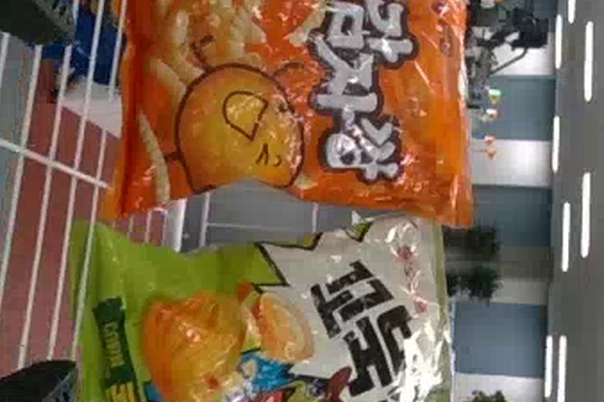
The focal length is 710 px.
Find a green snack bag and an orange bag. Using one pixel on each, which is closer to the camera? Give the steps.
Green snack bag: pixel (238, 363), depth ≈ 37.4 cm
Orange bag: pixel (313, 88), depth ≈ 41.9 cm
Compare the depths: 37.4 < 41.9
Closer to the camera: green snack bag
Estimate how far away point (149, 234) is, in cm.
45.7
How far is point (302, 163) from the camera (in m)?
0.416
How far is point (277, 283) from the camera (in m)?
0.400
